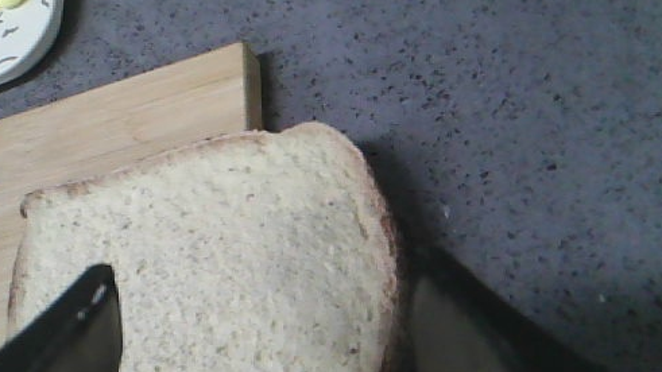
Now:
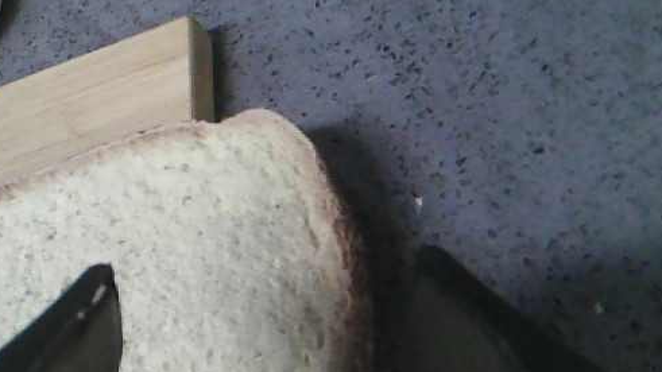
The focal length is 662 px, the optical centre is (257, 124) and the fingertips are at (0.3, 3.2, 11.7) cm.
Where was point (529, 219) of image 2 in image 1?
[543, 223]
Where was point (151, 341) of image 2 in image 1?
[221, 314]
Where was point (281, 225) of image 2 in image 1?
[334, 219]
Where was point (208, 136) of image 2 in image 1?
[268, 144]
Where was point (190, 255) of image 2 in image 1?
[254, 243]
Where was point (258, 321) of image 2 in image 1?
[315, 298]
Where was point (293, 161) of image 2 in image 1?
[344, 166]
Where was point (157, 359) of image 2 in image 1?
[226, 328]
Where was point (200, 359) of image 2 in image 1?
[265, 328]
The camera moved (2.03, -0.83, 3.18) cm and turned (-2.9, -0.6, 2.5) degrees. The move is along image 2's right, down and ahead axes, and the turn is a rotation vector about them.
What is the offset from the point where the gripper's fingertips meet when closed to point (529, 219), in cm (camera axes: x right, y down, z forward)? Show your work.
In image 1: (543, 223)
Lens distortion: small
Without the rotation = (543, 223) rotated by (2.9, 0.6, -2.5) degrees = (553, 177)
Disparity in y = 177 - 219 = -42 px
Pixels from centre = 177 - 124 = 53 px
Depth = (focal length * move down - pixels from centre * move ahead) / disparity = (662 * (-0.83) - 53 * 3.18) / (-42) = (-549.46 - 168.54) / (-42) = -718 / (-42) = 17.1 cm
Right of the camera = (x - centre x) * depth / focal length = (529 - 257) * 17.1 / 662 = 7.0 cm
Down from the camera = (y - centre y) * depth / focal length = (219 - 124) * 17.1 / 662 = 2.5 cm
From the fingertips = (right, down, depth) - fingertips = (7.0, 2.5, 17.1) - (0.3, 3.2, 11.7) = (6.7, -0.7, 5.4) cm
Between the fingers? no
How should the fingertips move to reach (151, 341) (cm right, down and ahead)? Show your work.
In image 1: (221, 314)
Lens distortion: small
Without the rotation = (221, 314) rotated by (2.9, 0.6, -2.5) degrees = (236, 279)
Disparity in x = 236 - 151 = 85 px
Pixels from centre = 236 - 257 = -21 px
Depth = (focal length * move right - pixels from centre * move ahead) / disparity = (662 * 2.03 - (-21) * 3.18) / 85 = (1343.86 - (-66.78)) / 85 = 1410.64 / 85 = 16.6 cm
Right of the camera = (x - centre x) * depth / focal length = (151 - 257) * 16.6 / 662 = -2.7 cm
Down from the camera = (y - centre y) * depth / focal length = (341 - 124) * 16.6 / 662 = 5.4 cm
From the fingertips = (right, down, depth) - fingertips = (-2.7, 5.4, 16.6) - (0.3, 3.2, 11.7) = (-3.0, 2.2, 4.9) cm
Between the fingers? no
